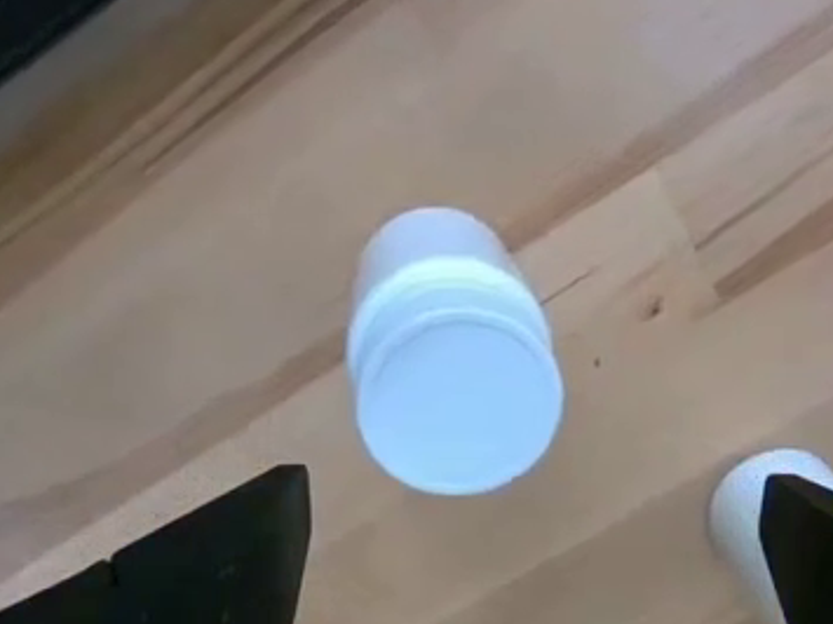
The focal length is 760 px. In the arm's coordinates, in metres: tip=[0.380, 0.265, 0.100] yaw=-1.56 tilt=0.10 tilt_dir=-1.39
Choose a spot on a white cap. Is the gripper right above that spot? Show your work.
White cap: pixel (456, 376)
Going straight down, the gripper lands at: (525, 448)
Gap right in the picture ≈ -0.012 m
Gap up in the picture ≈ 0.014 m
Picture right, in the arm's axes = (cos(yaw), sin(yaw)) = (cos(-1.56), sin(-1.56)) = (0.011, -1.000)
Picture up, in the arm's axes = (-sin(yaw), cos(yaw)) = (1.000, 0.011)
Move = gap right × picture right + gap up × picture up = -0.012 × (0.011, -1.000) + 0.014 × (1.000, 0.011) = (0.014, 0.012) m
Goal = tip + move = (0.380, 0.265) + (0.014, 0.012) = (0.394, 0.277) m
Length of the move = √(0.014² + 0.012²) = 0.018 m
Lined up (within 0.02 m)? 0.018 < 0.02, so yes
